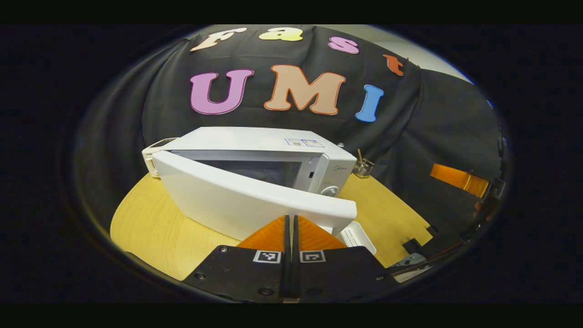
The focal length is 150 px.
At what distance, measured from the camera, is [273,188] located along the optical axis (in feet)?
0.501

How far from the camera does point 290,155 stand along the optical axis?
0.284 m

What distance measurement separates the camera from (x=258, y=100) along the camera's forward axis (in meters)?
0.570

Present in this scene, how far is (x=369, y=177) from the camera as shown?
28.63 inches

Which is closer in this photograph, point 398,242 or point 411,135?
point 398,242

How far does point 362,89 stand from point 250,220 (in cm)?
73.1

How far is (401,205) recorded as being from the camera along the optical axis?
1.756 feet

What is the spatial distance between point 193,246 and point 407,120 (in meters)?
1.086

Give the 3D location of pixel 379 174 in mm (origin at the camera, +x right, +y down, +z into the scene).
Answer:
(531, 62, 776)

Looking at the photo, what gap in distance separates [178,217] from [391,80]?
42.33 inches

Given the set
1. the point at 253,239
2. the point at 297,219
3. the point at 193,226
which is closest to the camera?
the point at 253,239

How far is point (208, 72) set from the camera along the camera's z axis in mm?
439

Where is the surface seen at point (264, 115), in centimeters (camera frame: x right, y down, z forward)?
(-12.4, -26.0, 61.3)

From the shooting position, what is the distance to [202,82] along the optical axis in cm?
45.8

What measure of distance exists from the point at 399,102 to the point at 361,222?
691 mm

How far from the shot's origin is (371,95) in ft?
1.827

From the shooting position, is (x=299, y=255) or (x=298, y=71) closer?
(x=299, y=255)
